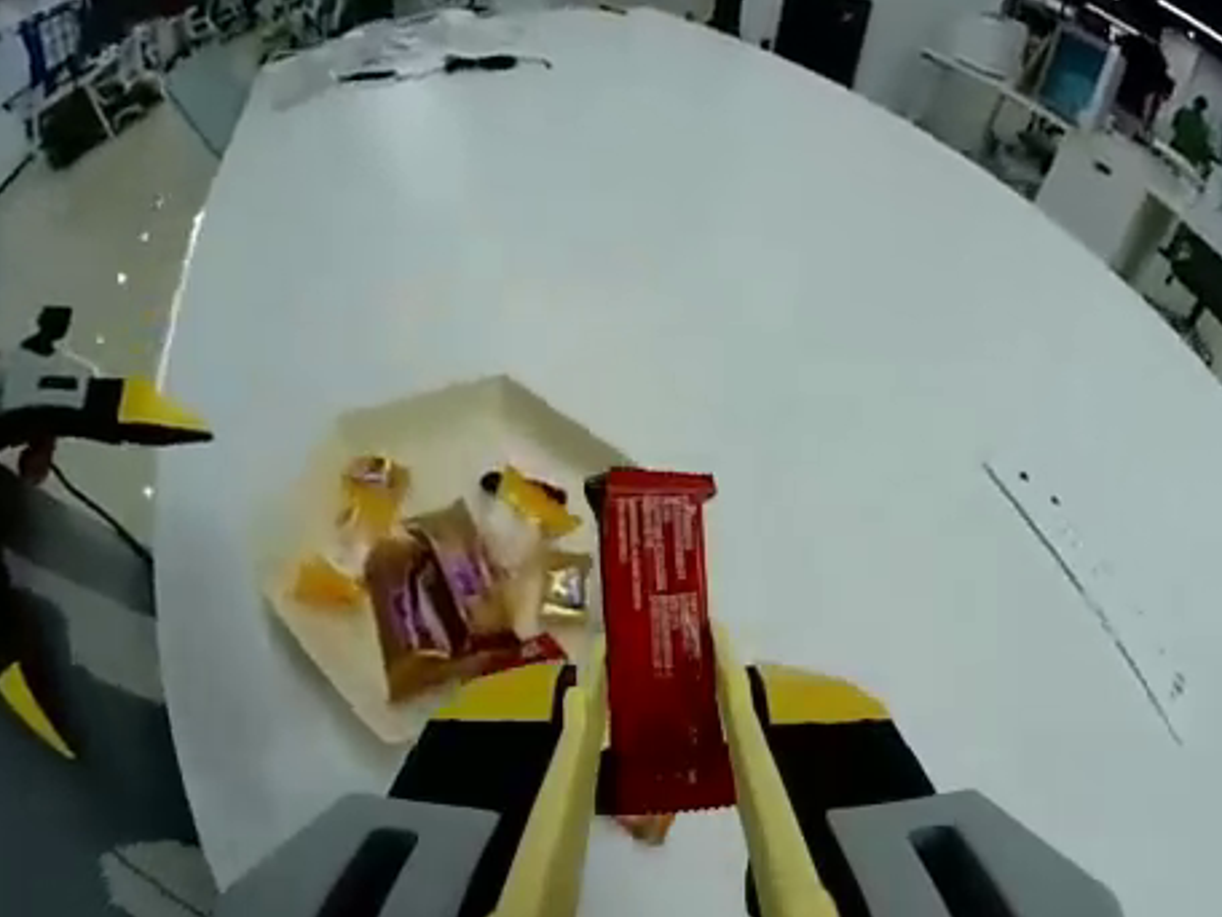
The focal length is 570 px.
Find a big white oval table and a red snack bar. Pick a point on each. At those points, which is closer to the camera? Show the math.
Big white oval table: at (837, 301), depth ≈ 48.8 cm
Red snack bar: at (663, 636), depth ≈ 13.0 cm
Compare the depths: 13.0 < 48.8
Closer: red snack bar
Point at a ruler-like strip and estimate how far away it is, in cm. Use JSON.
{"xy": [1105, 596], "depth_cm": 31.5}
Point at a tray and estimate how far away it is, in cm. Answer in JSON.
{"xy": [443, 416], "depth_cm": 33.1}
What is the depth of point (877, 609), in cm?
30.3
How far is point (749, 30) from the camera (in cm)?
258.6
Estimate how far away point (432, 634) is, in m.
0.240
